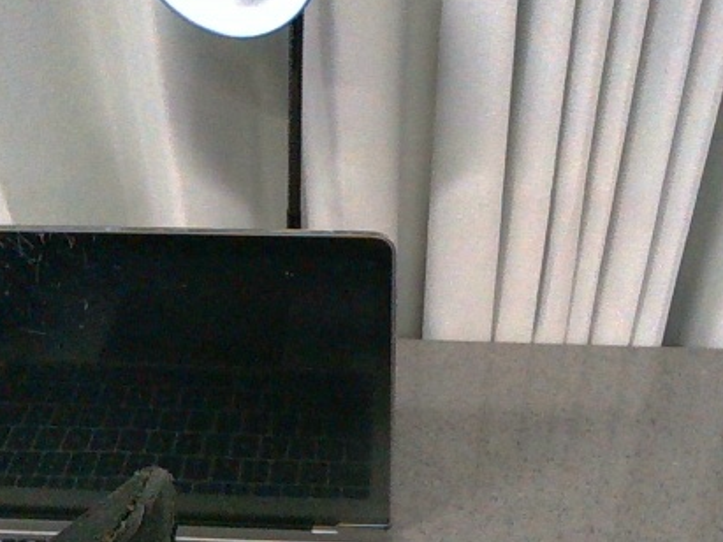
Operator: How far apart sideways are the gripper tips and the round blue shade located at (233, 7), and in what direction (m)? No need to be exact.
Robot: Left by 0.10 meters.
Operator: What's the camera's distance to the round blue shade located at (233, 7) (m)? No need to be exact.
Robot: 0.40 meters.
